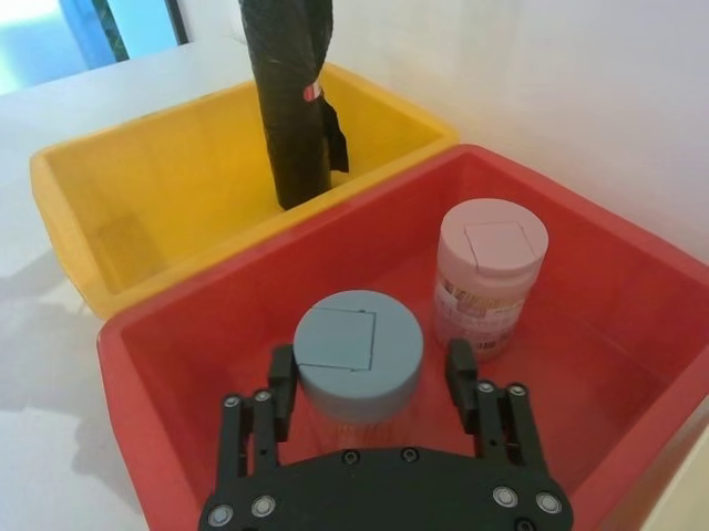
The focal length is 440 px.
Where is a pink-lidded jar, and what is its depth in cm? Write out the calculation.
Pixel: (490, 278)
Edges: (436, 258), (529, 292)
Apparent span = √((529 - 436)² + (292 - 258)²) = 99 px
True span ≈ 4.5 cm
Distance = focal length × true span / apparent span = 440 × 4.5 / 99 = 20.0 cm
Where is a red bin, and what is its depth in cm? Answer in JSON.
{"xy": [189, 333], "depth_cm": 21.2}
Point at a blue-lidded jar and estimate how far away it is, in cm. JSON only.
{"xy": [357, 352], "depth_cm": 16.4}
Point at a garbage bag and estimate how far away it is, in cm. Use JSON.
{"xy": [290, 100], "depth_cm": 26.5}
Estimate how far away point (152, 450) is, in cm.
15.1
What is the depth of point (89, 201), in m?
0.315
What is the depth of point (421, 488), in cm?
10.3
